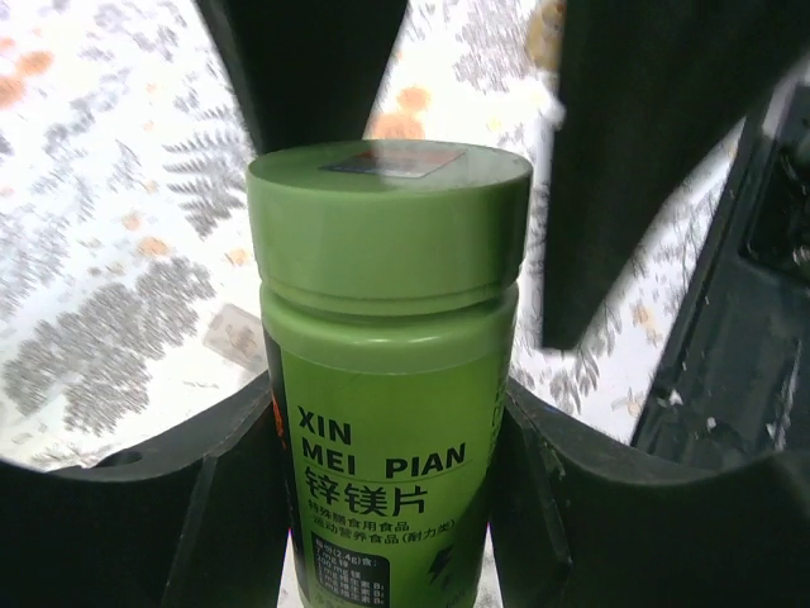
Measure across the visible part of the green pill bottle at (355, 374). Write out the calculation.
True size ≈ 4.3 cm
Opposite edges: (271, 374), (506, 374)
Size in the image = 506 − 271 = 235 px
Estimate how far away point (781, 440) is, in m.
0.288
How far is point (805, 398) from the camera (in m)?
0.300
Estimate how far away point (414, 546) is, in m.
0.095
